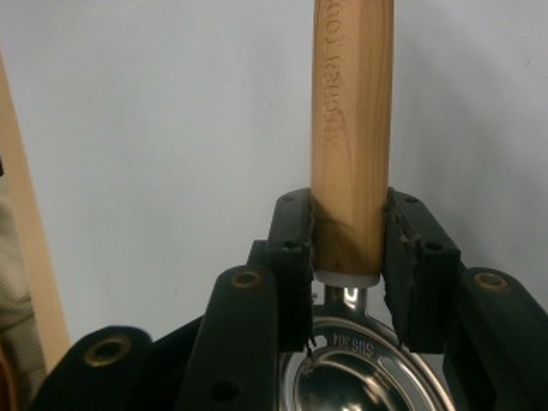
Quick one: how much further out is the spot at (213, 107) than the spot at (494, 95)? 4.4 cm, approximately.
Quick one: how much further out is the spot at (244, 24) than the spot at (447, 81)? 4.5 cm, approximately.
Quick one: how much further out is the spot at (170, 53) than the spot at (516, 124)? 7.0 cm, approximately.
